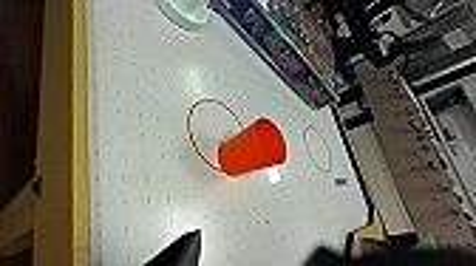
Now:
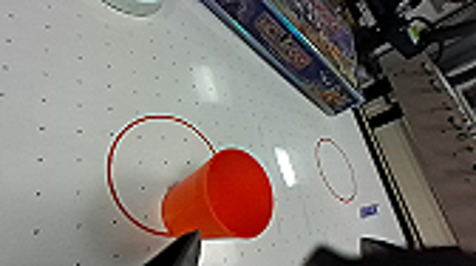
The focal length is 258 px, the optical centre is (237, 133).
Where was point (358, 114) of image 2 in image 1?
[335, 112]
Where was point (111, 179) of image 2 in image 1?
[191, 134]
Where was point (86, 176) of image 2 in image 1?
[179, 131]
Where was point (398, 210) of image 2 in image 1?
[362, 184]
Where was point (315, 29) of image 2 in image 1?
[305, 44]
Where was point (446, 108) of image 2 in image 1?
[408, 113]
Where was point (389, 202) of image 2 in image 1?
[355, 178]
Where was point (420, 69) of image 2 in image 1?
[388, 78]
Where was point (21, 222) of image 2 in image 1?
[155, 150]
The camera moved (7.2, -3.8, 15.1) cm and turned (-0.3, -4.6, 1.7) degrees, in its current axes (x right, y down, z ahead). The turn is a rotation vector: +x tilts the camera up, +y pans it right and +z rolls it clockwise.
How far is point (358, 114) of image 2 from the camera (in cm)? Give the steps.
In image 1: (335, 112)
Lens distortion: small
Corrected for the turn = (335, 112) rotated by (0.3, 4.6, -1.7) degrees = (359, 107)
Disparity in y = 107 - 114 = -7 px, too small to triangulate
Depth by eye ≈ 67.1 cm
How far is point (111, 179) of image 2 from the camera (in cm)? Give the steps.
In image 1: (191, 134)
Lens distortion: small
Corrected for the turn = (191, 134) rotated by (0.3, 4.6, -1.7) degrees = (212, 134)
Disparity in x = 212 - 111 = 101 px
Pixels from centre = 212 - 237 = -25 px
Depth = (focal length * move right - pixels from centre * move ahead) / disparity = (258 * 7.2 - (-25) * 15.1) / 101 = (1857.6 - (-377.5)) / 101 = 2235.1 / 101 = 22.1 cm
